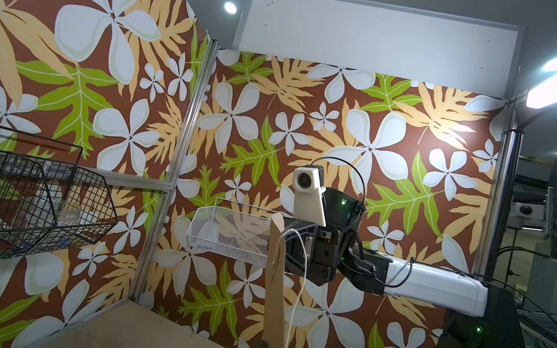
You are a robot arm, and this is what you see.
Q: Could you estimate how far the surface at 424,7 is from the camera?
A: 0.819 meters.
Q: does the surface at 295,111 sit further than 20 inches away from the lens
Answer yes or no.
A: yes
